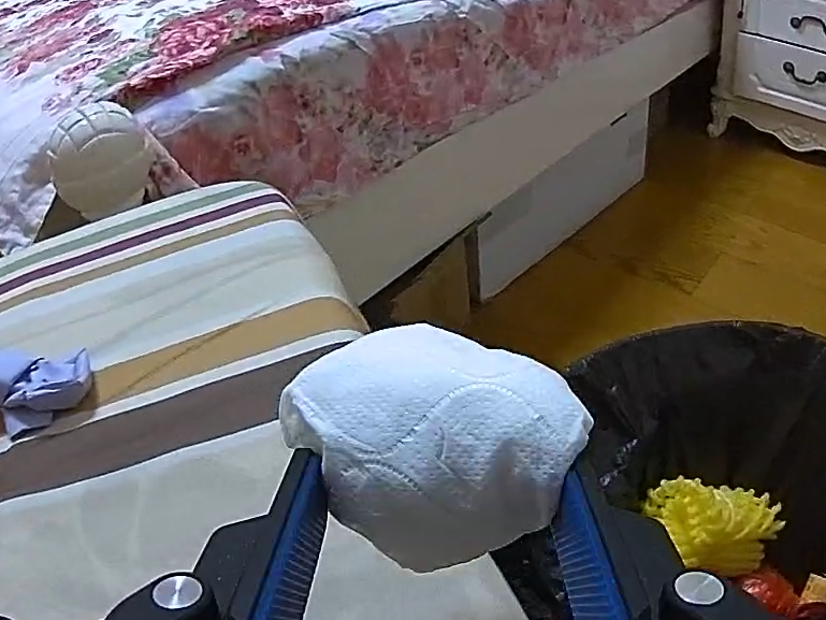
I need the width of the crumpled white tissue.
Edge to edge, the crumpled white tissue spans 4.5 centimetres.

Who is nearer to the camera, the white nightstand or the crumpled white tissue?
Of the white nightstand and the crumpled white tissue, the one in front from the camera's view is the crumpled white tissue.

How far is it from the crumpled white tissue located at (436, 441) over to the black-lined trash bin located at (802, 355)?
The real-world distance between the crumpled white tissue and the black-lined trash bin is approximately 30.1 centimetres.

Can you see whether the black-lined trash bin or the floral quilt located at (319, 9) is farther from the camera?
Depth comparison of the black-lined trash bin and the floral quilt: the farther is the floral quilt.

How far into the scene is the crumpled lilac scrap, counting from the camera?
In camera coordinates, the crumpled lilac scrap has a depth of 22.0 centimetres.

